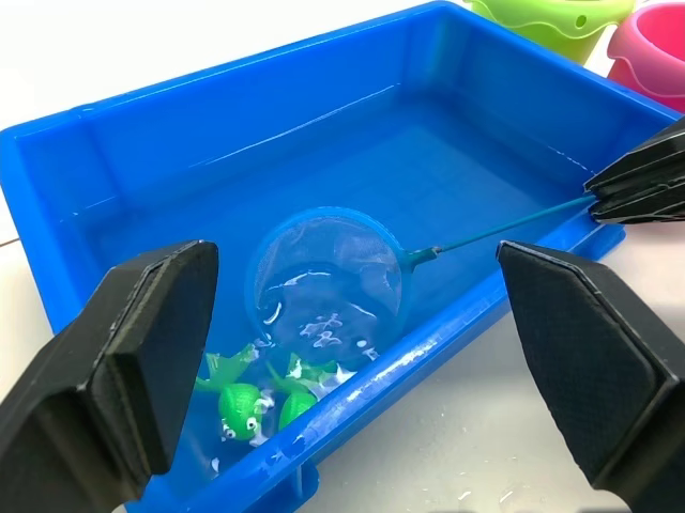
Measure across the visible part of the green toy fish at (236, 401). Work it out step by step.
True span ~ 3.9 cm
Endpoints: (222, 357), (250, 444)
Span in pixels = sqrt((250 - 222)**2 + (444 - 357)**2) = 91 px
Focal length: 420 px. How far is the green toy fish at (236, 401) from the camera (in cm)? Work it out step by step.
Depth = focal length * true span / span in pixels = 420 * 3.9 / 91 = 18.0 cm
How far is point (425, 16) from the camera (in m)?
0.295
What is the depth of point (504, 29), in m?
0.285
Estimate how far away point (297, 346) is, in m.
0.190
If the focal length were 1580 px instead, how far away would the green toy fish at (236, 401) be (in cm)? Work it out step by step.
Depth = focal length * true span / span in pixels = 1580 * 3.9 / 91 = 67.7 cm
